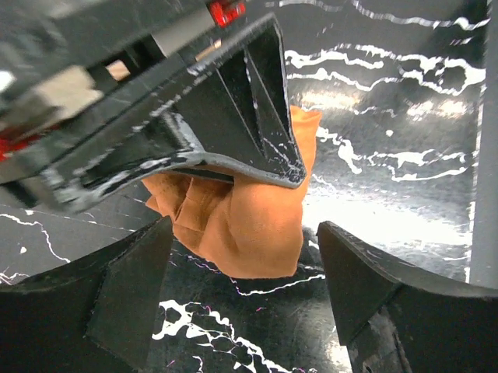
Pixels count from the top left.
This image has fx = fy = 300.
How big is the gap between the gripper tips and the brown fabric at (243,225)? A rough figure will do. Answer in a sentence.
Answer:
The distance from the fingertips to the brown fabric is 2 mm.
